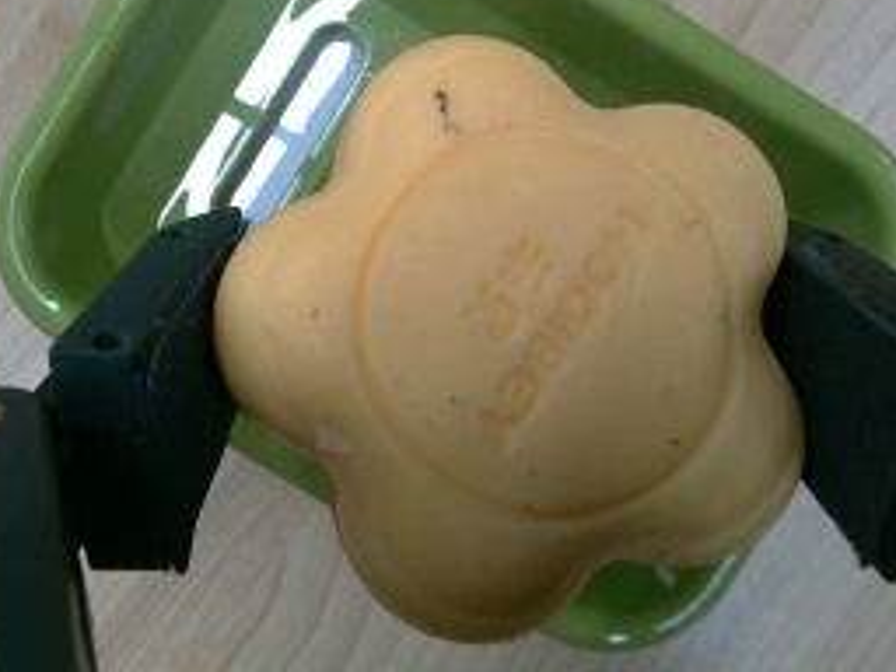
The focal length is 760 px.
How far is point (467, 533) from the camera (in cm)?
7.1
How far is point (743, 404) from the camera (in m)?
0.074
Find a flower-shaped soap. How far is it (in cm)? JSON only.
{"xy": [491, 344], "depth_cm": 6.7}
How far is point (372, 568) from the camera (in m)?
0.076
